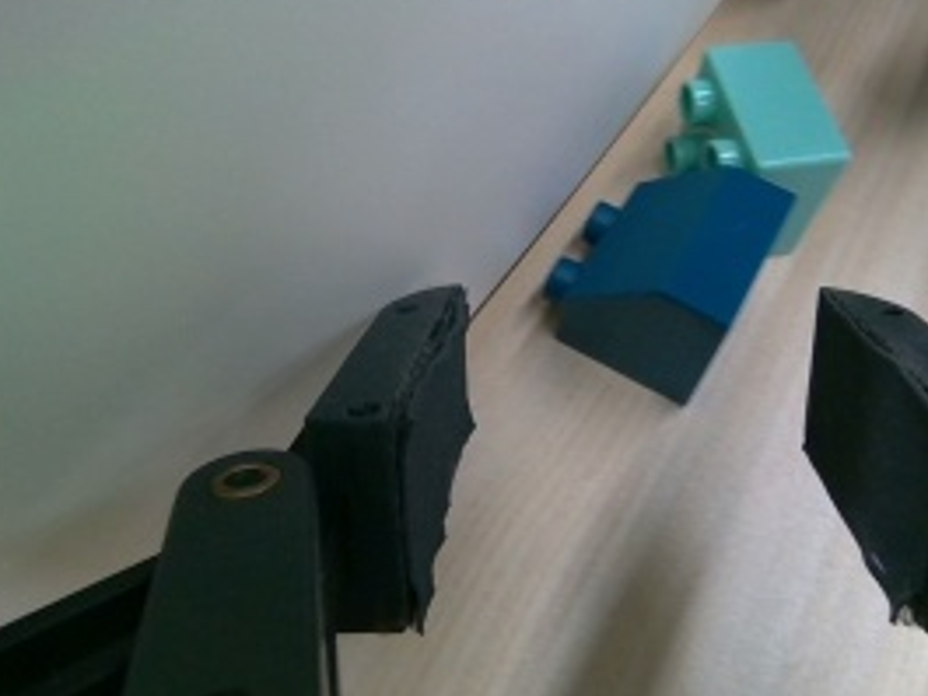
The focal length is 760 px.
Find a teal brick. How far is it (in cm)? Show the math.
Pixel: (761, 127)
Opposite edges: (695, 77), (832, 187)
Size in the image = sqrt((832 - 695)**2 + (187 - 77)**2) = 176 px
True size ~ 3.4 cm
Distance from the camera = focal length * true size / size in the image = 760 * 3.4 / 176 = 14.7 cm
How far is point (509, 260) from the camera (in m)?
0.15
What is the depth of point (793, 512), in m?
0.14
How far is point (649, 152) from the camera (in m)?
0.18
